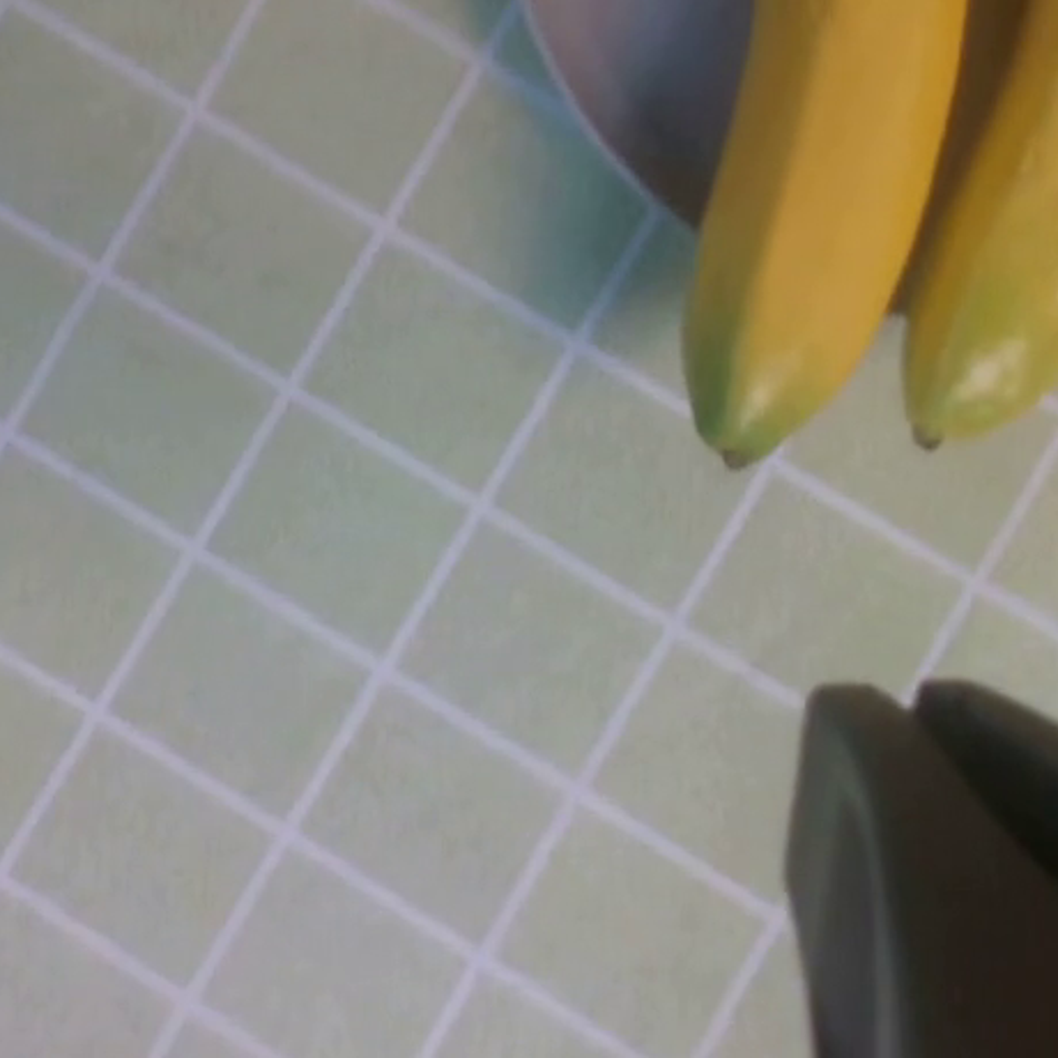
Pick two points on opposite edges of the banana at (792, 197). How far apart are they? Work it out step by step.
Actual size ~ 3.5 cm
Opposite edges: (717, 182), (919, 225)
Apparent size = sqrt((919 - 717)**2 + (225 - 182)**2) = 207 px
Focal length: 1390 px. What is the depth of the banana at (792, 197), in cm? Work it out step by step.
Depth = focal length * actual size / apparent size = 1390 * 3.5 / 207 = 23.5 cm
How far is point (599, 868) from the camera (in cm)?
29.2
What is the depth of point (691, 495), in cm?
29.0
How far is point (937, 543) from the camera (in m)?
0.288
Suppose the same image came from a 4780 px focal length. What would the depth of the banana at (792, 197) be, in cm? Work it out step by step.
Depth = focal length * actual size / apparent size = 4780 * 3.5 / 207 = 80.8 cm
